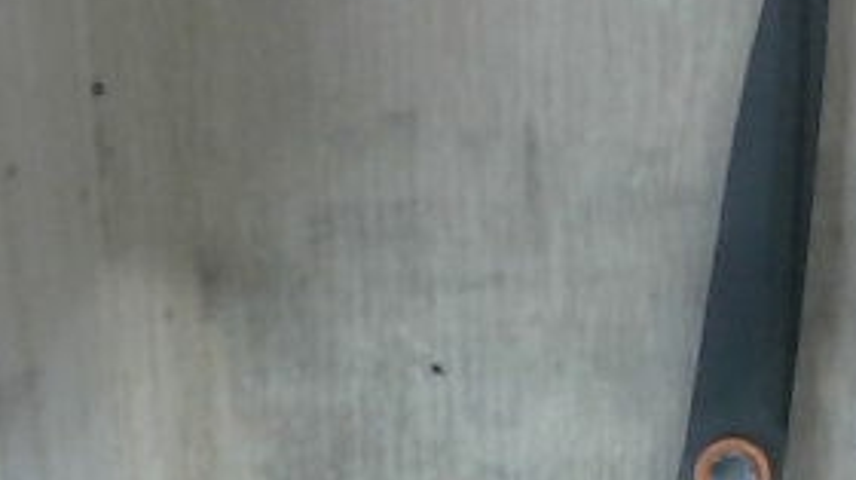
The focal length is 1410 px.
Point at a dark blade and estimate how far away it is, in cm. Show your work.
Pixel: (747, 362)
Edge pixels: (716, 255), (804, 263)
Size in the image = √((804 − 716)² + (263 − 255)²) = 88 px
Real size ≈ 1.2 cm
Distance from the camera = focal length × real size / size in the image = 1410 × 1.2 / 88 = 19.2 cm
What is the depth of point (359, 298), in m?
0.205
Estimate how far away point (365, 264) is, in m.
0.204
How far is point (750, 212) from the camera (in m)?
0.191
